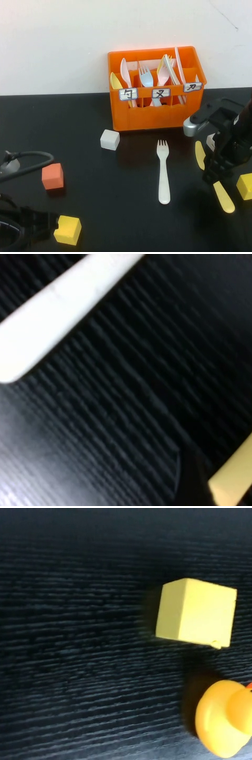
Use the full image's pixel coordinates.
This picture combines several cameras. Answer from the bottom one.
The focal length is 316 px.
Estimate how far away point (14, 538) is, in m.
0.18
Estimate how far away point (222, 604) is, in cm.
19.2
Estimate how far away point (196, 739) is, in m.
0.23
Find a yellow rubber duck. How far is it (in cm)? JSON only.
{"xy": [225, 723], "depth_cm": 20.5}
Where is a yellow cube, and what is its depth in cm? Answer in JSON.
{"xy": [196, 613], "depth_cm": 18.6}
